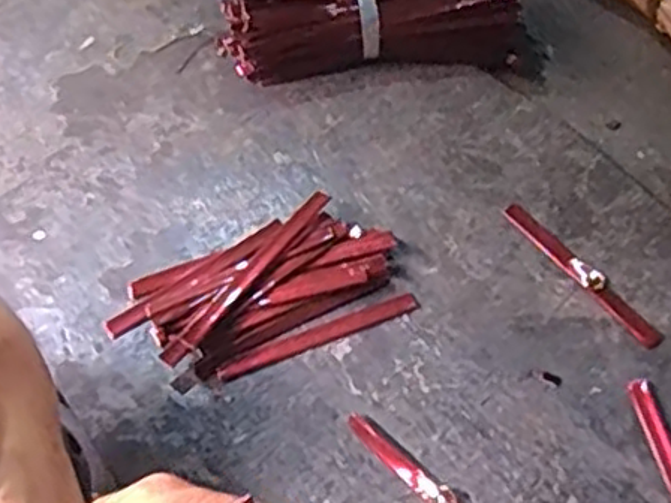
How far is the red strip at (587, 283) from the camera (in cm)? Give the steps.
Opposite edges: (509, 205), (660, 343)
Physical size ≈ 14.9 cm
Size in pixels = √((660 - 509)² + (343 - 205)²) = 205 px
Focal length ≈ 860 px
Depth = focal length · physical size / size in pixels = 860 · 14.9 / 205 = 62.5 cm
